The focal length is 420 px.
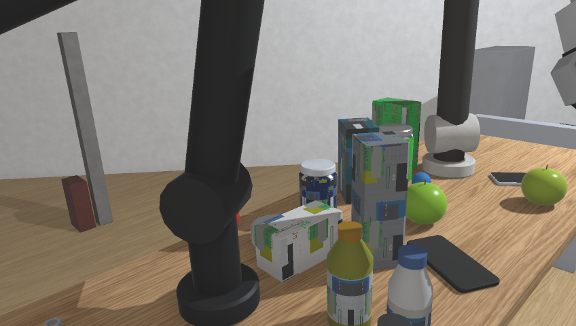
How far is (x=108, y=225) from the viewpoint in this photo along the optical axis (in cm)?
250.6

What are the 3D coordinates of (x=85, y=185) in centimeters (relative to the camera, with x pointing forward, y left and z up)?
(239.7, 116.5, -13.1)

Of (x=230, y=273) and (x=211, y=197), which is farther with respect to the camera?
(x=230, y=273)

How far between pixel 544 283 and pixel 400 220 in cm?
157.0

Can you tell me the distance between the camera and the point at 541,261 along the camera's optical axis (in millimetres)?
664

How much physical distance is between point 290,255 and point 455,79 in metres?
0.609

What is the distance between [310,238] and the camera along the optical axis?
0.656 meters

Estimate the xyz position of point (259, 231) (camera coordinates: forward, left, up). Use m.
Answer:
(0.649, 0.044, -0.108)

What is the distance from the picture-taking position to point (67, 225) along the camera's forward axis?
8.292 feet

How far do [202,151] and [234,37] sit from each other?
13.7 centimetres

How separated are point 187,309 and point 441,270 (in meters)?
0.378

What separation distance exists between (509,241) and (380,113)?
45.0cm

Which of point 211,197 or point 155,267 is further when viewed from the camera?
point 155,267

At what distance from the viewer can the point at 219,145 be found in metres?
0.483

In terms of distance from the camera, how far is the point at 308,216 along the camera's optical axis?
681 mm

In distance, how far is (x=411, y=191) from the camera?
0.779 metres

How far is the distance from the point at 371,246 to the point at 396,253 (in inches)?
1.72

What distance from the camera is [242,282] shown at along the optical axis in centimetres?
58.3

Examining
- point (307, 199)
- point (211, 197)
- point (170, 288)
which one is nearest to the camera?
point (211, 197)

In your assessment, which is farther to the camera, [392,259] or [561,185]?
[561,185]

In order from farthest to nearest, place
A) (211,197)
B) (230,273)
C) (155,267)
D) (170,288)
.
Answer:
(155,267) → (170,288) → (230,273) → (211,197)

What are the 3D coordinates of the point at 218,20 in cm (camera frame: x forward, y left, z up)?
(43.2, 7.2, 14.8)

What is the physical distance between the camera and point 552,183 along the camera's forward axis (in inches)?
32.13
